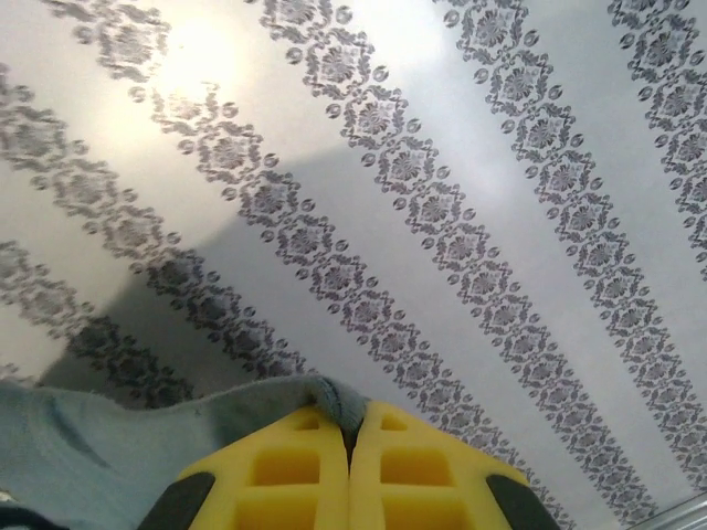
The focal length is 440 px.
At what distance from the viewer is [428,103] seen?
42.4 cm

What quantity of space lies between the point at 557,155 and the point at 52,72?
0.494 meters

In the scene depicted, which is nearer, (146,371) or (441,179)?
(441,179)

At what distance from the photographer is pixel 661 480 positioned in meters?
0.733

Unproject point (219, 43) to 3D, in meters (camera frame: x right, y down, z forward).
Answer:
(-0.112, -0.199, 0.381)

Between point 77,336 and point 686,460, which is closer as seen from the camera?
point 77,336

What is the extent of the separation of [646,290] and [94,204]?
25.97 inches

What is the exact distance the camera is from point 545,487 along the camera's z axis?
71.0cm

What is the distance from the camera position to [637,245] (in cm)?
52.4

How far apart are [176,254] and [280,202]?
127 millimetres

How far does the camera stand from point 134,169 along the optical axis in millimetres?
422

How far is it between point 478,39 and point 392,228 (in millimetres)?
200

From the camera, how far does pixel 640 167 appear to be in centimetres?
47.8

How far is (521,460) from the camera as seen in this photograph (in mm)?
675

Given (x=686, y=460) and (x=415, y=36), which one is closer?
(x=415, y=36)

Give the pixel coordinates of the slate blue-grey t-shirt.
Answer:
[99, 436]

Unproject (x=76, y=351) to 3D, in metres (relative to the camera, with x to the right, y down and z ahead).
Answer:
(-0.317, 0.098, 0.506)

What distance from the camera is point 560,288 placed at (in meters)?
0.540
